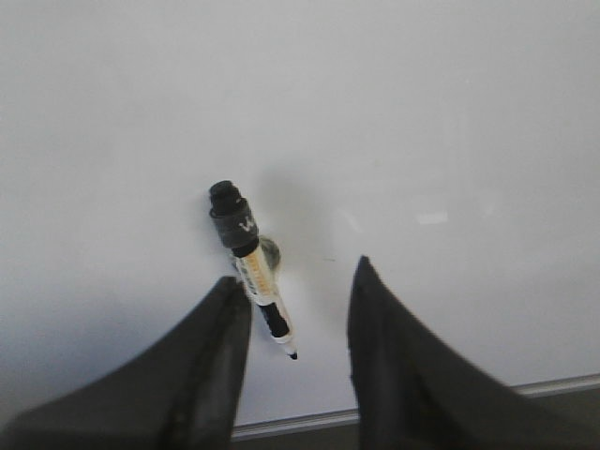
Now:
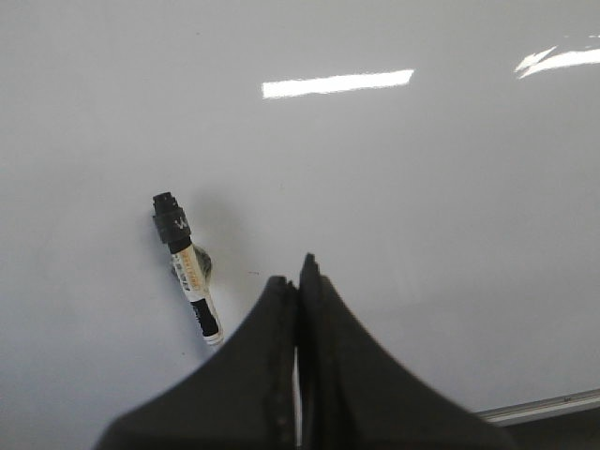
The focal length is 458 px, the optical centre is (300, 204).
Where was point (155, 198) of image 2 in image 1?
[213, 192]
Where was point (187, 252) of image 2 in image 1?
[254, 256]
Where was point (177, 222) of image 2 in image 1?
[243, 224]
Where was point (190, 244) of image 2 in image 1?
[258, 244]
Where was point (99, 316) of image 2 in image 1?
[151, 303]
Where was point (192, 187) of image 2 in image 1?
[258, 166]
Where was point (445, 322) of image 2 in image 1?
[546, 310]
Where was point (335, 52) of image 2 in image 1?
out of view
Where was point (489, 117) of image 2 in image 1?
out of view
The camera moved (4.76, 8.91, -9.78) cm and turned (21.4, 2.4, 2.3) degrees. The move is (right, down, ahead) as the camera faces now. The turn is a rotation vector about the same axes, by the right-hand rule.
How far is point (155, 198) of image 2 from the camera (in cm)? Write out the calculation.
Same point in image 1: (213, 192)
Lens distortion: small
Corrected for the turn = (213, 192) rotated by (-21.4, -2.4, -2.3) degrees = (190, 375)
Shift in y = 375 - 198 = 177 px
Pixels from centre = 375 - 204 = 171 px
Depth = (focal length * move down - pixels from centre * move ahead) / shift = (458 * 8.91 - 171 * (-9.78)) / 177 = (4080.78 - (-1672.38)) / 177 = 5753.16 / 177 = 32.5 cm
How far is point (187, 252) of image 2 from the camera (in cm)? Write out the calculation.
Same point in image 1: (254, 256)
Lens distortion: small
Corrected for the turn = (254, 256) rotated by (-21.4, -2.4, -2.3) degrees = (233, 450)
Shift in y = 450 - 252 = 198 px
Pixels from centre = 450 - 204 = 246 px
Depth = (focal length * move down - pixels from centre * move ahead) / shift = (458 * 8.91 - 246 * (-9.78)) / 198 = (4080.78 - (-2405.88)) / 198 = 6486.66 / 198 = 32.8 cm
